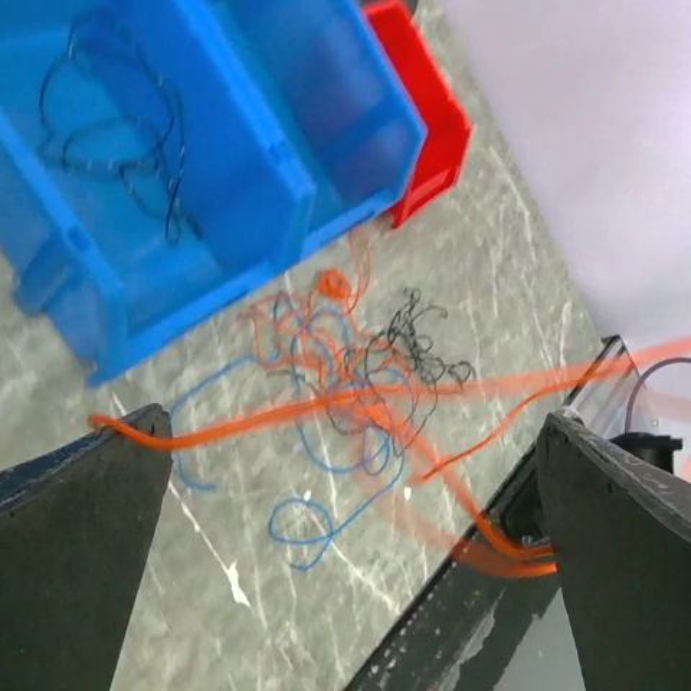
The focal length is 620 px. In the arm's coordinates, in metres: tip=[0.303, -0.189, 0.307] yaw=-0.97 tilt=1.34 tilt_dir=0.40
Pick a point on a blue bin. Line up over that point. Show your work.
Blue bin: pixel (65, 281)
Spot straight below the gripper: (42, 518)
Gap right in the image ≈ -0.031 m, ignoring height (the point only appears right of the landing spot because of the viewpoint)
Gap up in the image ≈ 0.109 m
Image right, in the arm's axes = (cos(yaw), sin(yaw)) = (cos(-0.97), sin(-0.97)) = (0.565, -0.825)
Image up, in the arm's axes = (-sin(yaw), cos(yaw)) = (0.825, 0.565)
Move = gap right × image right + gap up × image up = -0.031 × (0.565, -0.825) + 0.109 × (0.825, 0.565) = (0.072, 0.087) m
New position = tip + move = (0.303, -0.189) + (0.072, 0.087) = (0.375, -0.102) m
Length of the move = √(0.072² + 0.087²) = 0.113 m
Lined up before moving (within 0.02 m)? 0.113 ≥ 0.02, so no
